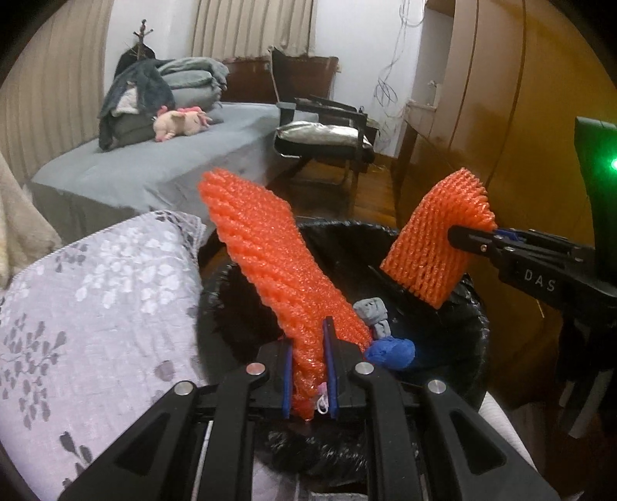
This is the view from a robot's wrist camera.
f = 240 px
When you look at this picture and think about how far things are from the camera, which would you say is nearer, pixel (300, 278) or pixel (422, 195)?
pixel (300, 278)

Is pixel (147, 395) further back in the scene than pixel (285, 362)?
yes

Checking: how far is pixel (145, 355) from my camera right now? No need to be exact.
~7 inches

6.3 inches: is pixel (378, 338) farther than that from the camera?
yes

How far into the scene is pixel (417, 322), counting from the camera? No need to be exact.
~13 inches

